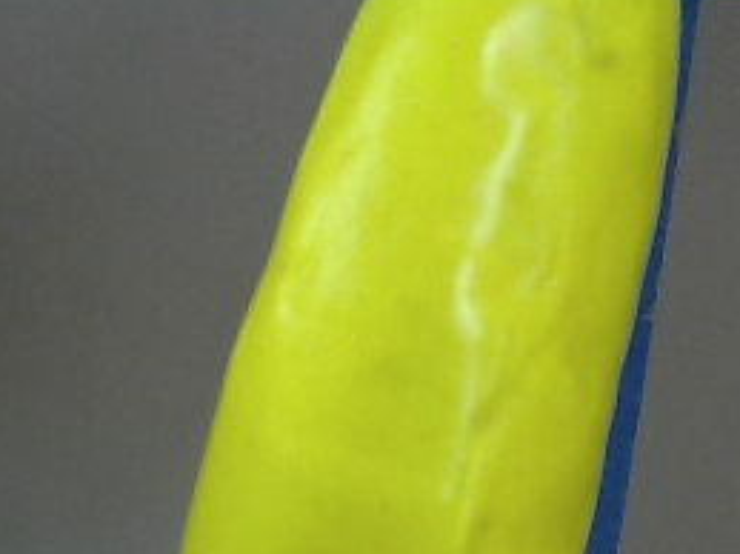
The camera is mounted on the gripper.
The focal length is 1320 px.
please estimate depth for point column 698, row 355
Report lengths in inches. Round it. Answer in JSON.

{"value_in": 16}

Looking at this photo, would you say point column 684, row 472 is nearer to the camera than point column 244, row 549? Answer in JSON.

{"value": false}

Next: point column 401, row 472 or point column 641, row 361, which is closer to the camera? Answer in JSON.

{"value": "point column 401, row 472"}

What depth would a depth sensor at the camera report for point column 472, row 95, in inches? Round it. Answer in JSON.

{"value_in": 5}

